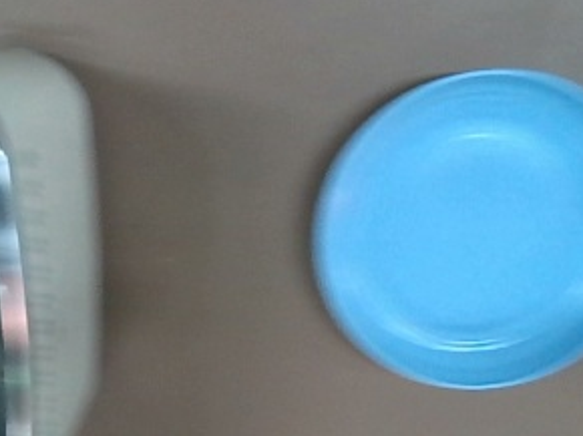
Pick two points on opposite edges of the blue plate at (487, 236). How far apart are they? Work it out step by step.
Physical span ~ 19.7 cm
Edges: (487, 71), (487, 386)
Span in the image = 386 - 71 = 315 px
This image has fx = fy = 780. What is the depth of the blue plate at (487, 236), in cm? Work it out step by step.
Distance from the camera = focal length * physical span / span in the image = 780 * 19.7 / 315 = 48.8 cm
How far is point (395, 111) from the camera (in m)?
0.452
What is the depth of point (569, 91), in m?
0.443
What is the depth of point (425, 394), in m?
0.520
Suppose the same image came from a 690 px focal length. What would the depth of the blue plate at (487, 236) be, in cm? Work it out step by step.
Distance from the camera = focal length * physical span / span in the image = 690 * 19.7 / 315 = 43.2 cm
